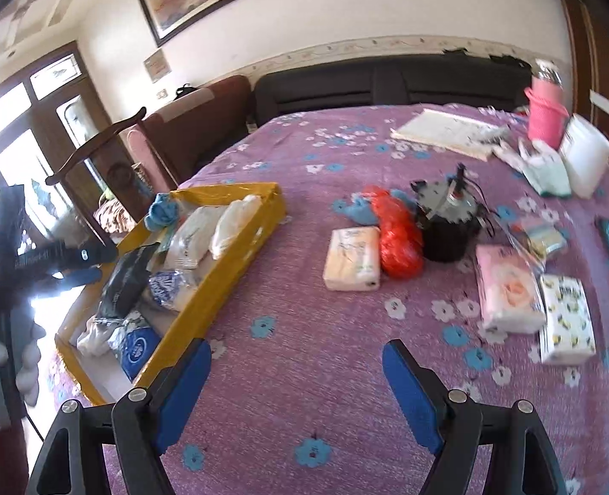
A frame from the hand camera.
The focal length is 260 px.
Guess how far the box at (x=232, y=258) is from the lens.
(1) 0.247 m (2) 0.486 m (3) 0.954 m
(1) 0.247 m
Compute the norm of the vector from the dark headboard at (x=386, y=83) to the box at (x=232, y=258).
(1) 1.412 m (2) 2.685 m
(1) 1.412 m
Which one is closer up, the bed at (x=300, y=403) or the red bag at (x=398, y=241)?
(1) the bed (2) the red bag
(1) the bed
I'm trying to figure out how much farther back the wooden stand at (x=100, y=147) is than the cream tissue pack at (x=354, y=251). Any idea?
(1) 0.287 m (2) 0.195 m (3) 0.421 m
(3) 0.421 m
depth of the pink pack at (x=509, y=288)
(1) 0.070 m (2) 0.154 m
(2) 0.154 m
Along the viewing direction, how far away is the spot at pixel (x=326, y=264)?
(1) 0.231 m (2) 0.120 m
(1) 0.231 m
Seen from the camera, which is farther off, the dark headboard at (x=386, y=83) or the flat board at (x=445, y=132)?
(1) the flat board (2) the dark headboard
(2) the dark headboard
